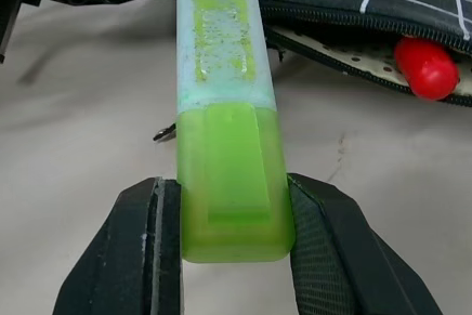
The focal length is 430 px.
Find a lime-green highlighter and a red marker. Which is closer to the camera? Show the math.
Lime-green highlighter: pixel (233, 175), depth: about 9.0 cm
Red marker: pixel (428, 67), depth: about 16.8 cm
Comparison: 9.0 < 16.8
Answer: lime-green highlighter
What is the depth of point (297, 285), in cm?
8.8
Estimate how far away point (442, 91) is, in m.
0.17
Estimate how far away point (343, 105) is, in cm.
22.3
